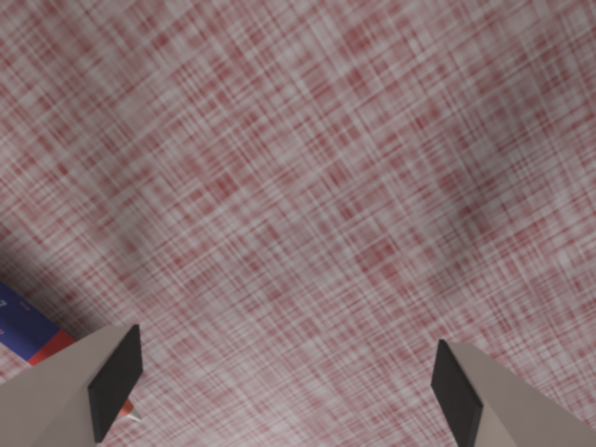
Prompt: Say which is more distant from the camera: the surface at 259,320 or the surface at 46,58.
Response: Of the pair the surface at 259,320 and the surface at 46,58, the one farther out is the surface at 259,320.

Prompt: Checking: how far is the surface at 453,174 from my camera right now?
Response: The z-distance from the camera to the surface at 453,174 is 9.1 centimeters.

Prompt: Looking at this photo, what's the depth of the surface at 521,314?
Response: Seen from the camera, the surface at 521,314 lies at a depth of 10.3 centimeters.

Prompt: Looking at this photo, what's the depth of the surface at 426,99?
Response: The camera sees the surface at 426,99 at a depth of 8.6 centimeters.

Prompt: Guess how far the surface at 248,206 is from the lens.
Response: In this image, the depth of the surface at 248,206 is roughly 9.3 centimeters.

